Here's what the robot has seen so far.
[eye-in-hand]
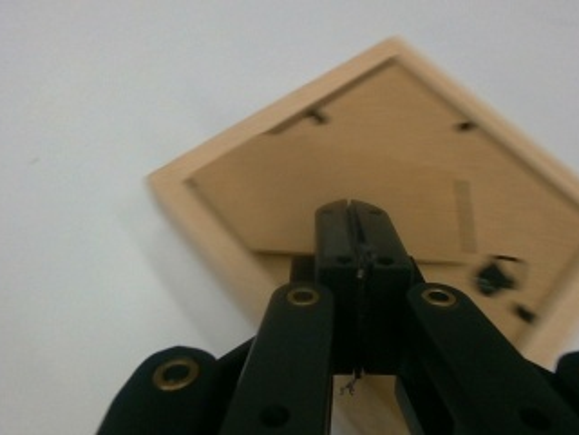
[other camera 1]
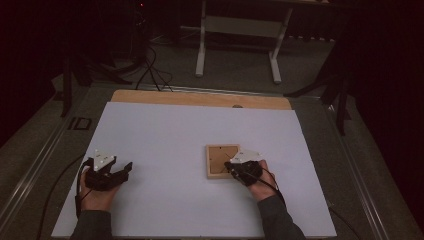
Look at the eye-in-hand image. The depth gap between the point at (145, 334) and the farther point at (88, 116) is four centimetres.
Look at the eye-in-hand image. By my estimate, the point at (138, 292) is fourteen centimetres from the camera.
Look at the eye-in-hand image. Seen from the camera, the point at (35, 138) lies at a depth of sixteen centimetres.
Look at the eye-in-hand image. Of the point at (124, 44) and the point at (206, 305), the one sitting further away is the point at (124, 44).
